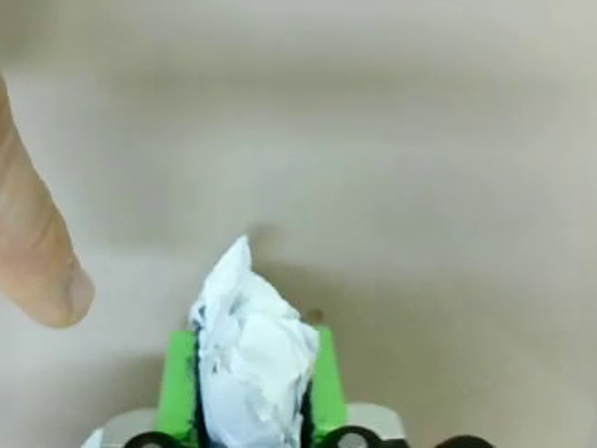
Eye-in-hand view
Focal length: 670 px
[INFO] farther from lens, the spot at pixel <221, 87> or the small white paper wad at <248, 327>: spot at pixel <221, 87>
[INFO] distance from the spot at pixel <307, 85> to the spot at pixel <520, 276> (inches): 3
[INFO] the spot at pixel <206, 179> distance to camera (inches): 6
